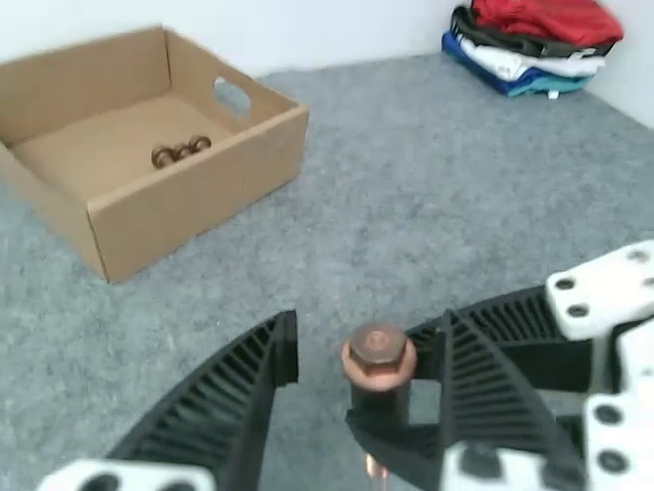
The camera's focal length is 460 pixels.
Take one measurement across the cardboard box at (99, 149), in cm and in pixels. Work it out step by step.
True size ≈ 20.0 cm
Edge pixels: (22, 195), (236, 69)
Apparent size = sqrt((236 - 22)^2 + (195 - 69)^2) = 248 px
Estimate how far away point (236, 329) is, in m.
0.296
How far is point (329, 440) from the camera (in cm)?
25.7
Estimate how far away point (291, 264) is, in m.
0.344
